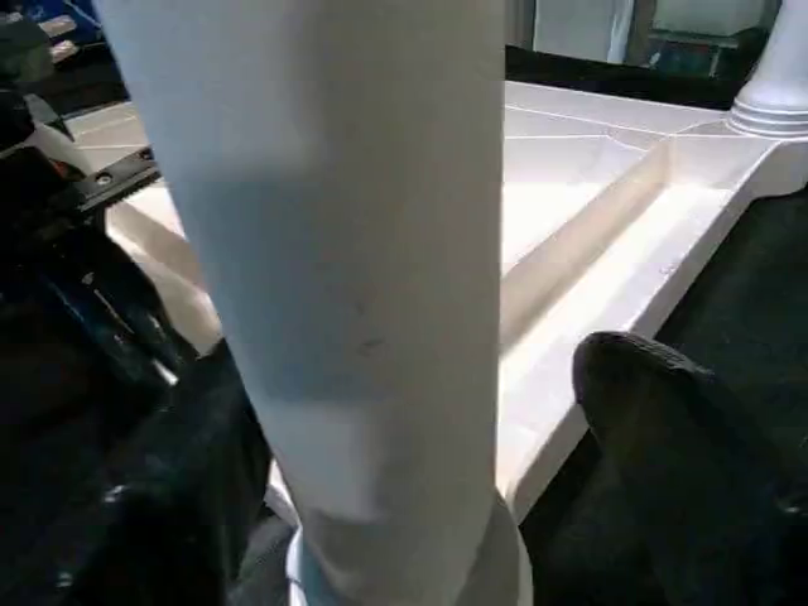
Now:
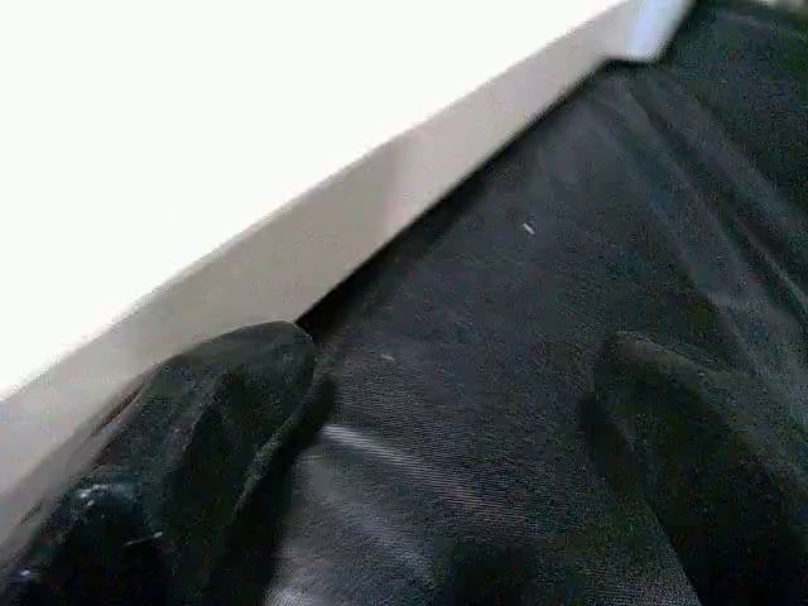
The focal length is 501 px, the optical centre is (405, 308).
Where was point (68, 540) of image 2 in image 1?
on the gripper
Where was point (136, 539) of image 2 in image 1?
on the gripper
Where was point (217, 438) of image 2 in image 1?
on the gripper
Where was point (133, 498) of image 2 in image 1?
on the gripper
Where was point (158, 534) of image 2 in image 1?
on the gripper
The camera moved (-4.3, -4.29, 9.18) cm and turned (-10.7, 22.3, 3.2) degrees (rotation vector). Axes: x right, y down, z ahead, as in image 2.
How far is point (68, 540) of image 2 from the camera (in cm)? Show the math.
Match in image 1: it moves with the camera, so can't triangulate
Depth by eye ≈ 5.3 cm
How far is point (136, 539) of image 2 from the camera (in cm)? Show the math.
Match in image 1: it moves with the camera, so can't triangulate
Depth by eye ≈ 6.0 cm
